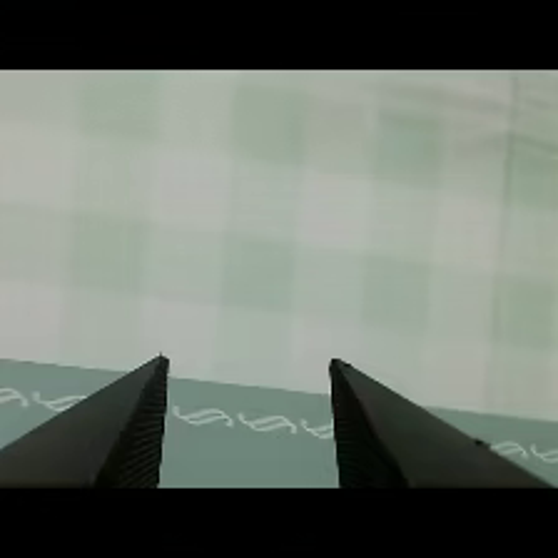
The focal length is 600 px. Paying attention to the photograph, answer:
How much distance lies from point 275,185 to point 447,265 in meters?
0.108

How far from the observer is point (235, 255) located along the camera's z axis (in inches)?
12.56

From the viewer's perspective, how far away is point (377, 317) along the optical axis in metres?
0.334

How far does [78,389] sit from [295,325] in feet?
0.387

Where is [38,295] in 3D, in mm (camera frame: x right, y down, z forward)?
(-111, 3, 301)

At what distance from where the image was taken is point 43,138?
0.989ft

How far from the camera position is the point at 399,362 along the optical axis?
0.337 metres

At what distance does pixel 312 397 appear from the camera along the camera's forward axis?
0.328 meters

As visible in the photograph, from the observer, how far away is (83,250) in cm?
30.5

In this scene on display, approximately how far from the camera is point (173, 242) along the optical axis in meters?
0.313

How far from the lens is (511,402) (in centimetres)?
34.9

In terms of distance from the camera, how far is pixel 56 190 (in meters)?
0.302

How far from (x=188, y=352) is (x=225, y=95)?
0.137m

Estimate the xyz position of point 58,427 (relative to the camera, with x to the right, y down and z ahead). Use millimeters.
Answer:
(-28, 19, 83)

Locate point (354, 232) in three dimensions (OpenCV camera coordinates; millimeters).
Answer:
(52, -31, 330)

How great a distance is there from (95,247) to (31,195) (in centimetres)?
4.1

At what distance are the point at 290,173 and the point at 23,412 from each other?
0.608 feet

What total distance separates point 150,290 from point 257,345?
6.4 cm
